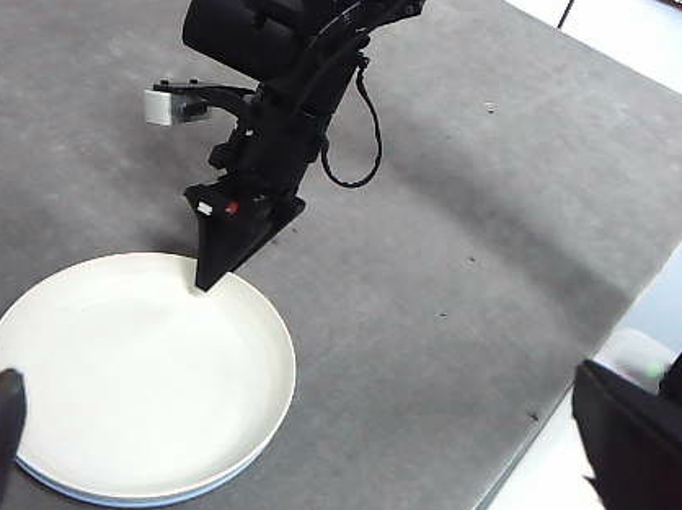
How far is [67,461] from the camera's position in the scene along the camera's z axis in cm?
46.3

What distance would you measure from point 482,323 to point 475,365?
46 millimetres

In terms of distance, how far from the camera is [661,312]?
69.6 centimetres

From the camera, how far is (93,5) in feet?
2.758

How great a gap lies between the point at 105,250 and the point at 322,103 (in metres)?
0.225

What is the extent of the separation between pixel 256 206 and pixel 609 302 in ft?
1.145

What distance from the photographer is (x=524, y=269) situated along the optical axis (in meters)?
0.692

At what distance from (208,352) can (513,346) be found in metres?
0.251

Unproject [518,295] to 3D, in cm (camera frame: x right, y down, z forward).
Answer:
(15.5, 3.5, 66.6)

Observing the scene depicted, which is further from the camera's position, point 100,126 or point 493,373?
point 100,126

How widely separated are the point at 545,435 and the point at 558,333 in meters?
0.107

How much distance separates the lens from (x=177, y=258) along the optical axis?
1.899 ft

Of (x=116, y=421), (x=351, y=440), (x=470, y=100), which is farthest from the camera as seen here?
(x=470, y=100)

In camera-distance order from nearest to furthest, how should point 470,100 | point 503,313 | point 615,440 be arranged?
1. point 615,440
2. point 503,313
3. point 470,100

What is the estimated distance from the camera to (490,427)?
1.846 ft

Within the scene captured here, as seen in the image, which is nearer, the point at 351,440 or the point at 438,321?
the point at 351,440

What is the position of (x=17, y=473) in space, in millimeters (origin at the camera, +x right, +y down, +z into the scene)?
(-198, 133, 454)

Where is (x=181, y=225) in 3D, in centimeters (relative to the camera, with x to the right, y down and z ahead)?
(-13.7, -2.5, 62.9)

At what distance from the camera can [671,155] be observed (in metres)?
0.888

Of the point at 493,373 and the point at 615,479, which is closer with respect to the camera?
the point at 615,479

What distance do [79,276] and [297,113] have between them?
20.6 centimetres

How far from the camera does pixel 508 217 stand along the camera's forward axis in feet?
2.425

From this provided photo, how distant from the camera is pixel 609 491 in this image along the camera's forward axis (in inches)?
4.50
